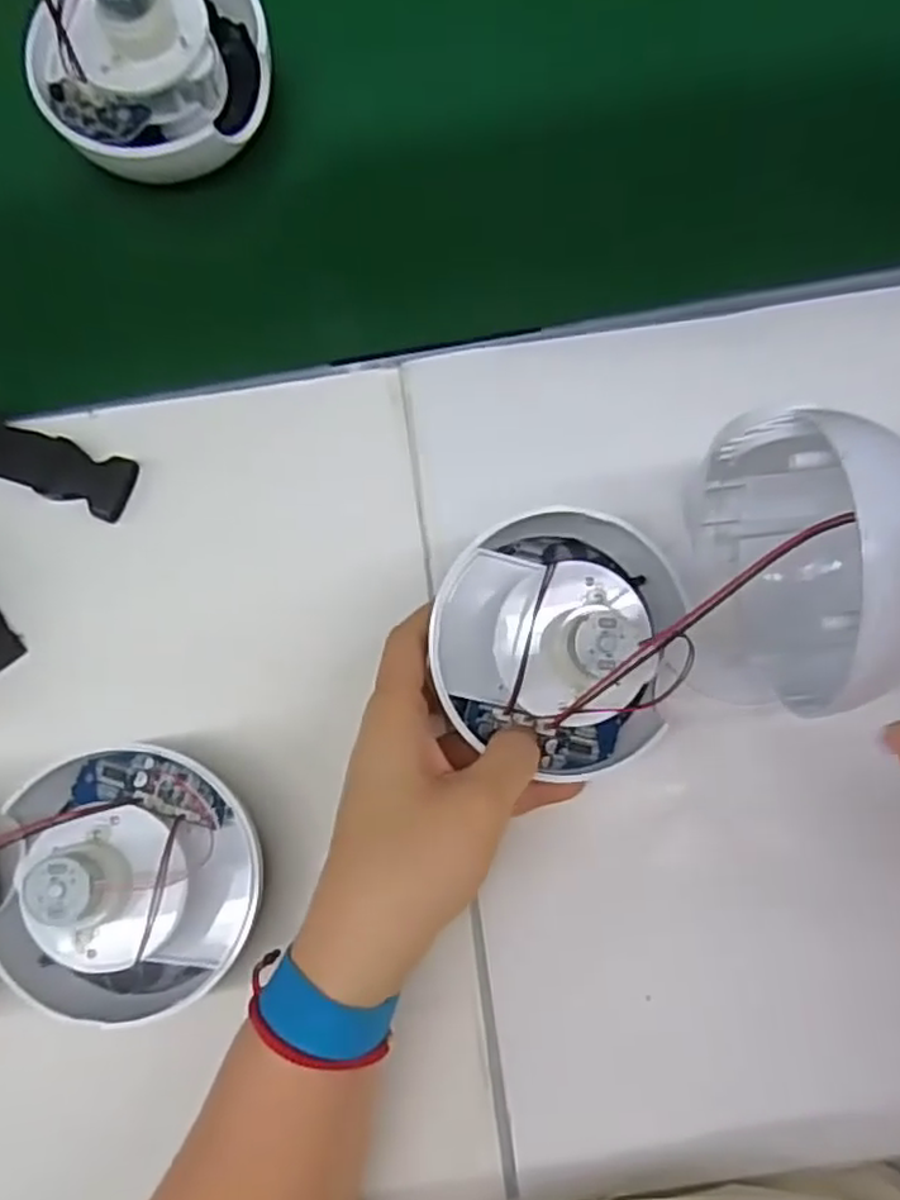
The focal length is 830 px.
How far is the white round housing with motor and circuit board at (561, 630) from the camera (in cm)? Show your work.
Edge pixels: (561, 510), (561, 782)
Actual size ≈ 10.7 cm
Apparent size = 782 - 510 = 272 px
Distance = focal length * actual size / apparent size = 830 * 10.7 / 272 = 32.7 cm
